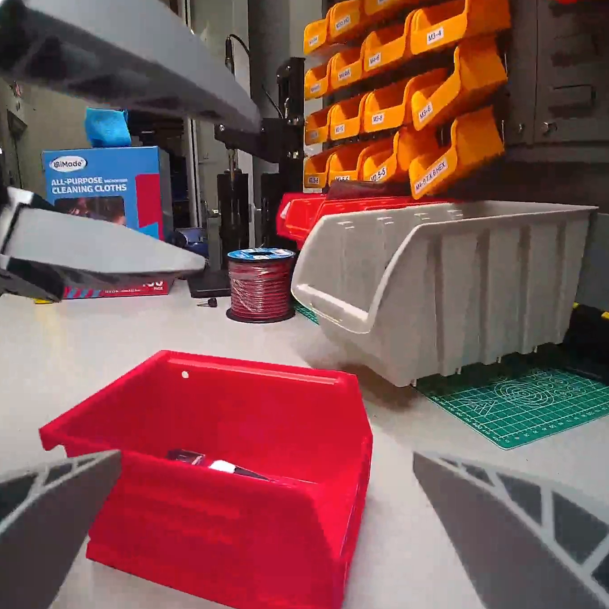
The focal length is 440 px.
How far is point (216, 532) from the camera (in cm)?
17.5
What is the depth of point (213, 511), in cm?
17.0
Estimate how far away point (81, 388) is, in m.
0.40
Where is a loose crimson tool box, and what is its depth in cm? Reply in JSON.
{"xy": [229, 482], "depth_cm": 16.2}
